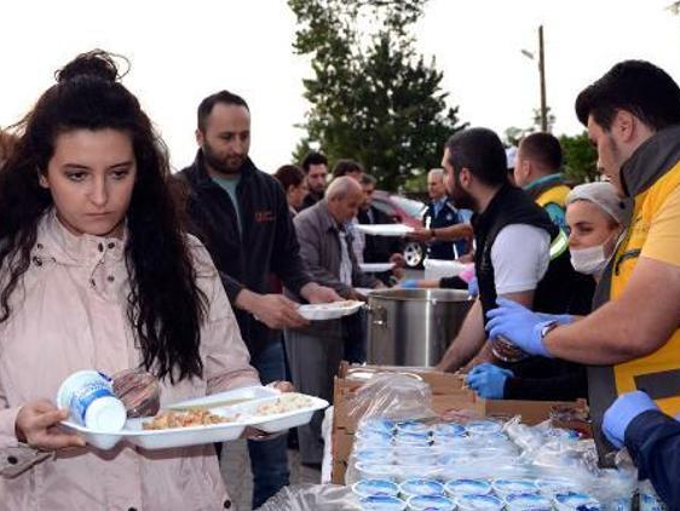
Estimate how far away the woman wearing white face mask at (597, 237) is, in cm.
305.7
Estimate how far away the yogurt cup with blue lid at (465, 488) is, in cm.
198.9
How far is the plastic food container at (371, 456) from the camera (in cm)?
224.0
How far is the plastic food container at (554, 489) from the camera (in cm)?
201.3
